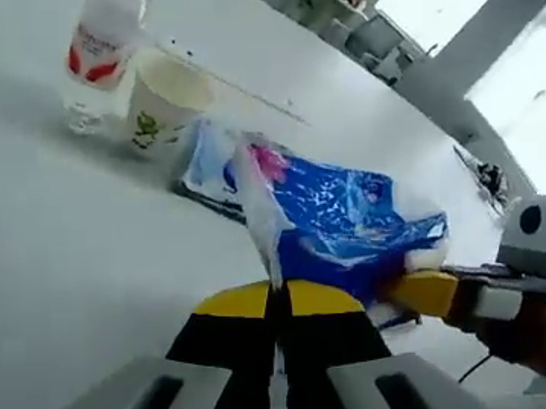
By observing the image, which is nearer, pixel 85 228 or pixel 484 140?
pixel 85 228

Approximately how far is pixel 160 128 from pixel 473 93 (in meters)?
2.956

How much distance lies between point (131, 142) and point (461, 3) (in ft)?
12.552

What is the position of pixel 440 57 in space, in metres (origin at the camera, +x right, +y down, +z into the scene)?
(1.715, -1.421, 2.681)

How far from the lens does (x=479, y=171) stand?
1.375m

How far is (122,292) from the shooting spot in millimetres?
215

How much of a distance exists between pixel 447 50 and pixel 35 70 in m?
3.390

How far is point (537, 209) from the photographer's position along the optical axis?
193 millimetres

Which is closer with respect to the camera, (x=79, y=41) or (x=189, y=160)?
(x=79, y=41)

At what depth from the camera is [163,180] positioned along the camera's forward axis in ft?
0.971

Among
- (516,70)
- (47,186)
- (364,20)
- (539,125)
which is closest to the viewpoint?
(47,186)

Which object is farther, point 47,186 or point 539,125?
point 539,125

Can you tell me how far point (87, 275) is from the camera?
20.4cm

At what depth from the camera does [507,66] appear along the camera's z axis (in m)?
2.066

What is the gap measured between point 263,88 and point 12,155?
413 mm

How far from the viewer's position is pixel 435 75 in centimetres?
270.4

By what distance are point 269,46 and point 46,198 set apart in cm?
60.1

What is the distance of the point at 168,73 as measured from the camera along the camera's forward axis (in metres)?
0.267

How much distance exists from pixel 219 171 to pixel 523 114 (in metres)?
2.649

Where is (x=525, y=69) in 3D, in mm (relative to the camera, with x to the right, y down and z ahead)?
(2149, -1009, 1906)

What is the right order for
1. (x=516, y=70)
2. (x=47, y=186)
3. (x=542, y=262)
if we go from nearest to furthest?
(x=542, y=262) < (x=47, y=186) < (x=516, y=70)

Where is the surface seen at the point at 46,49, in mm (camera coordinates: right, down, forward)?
(-268, -163, 272)

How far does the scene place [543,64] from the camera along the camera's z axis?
1.747 metres
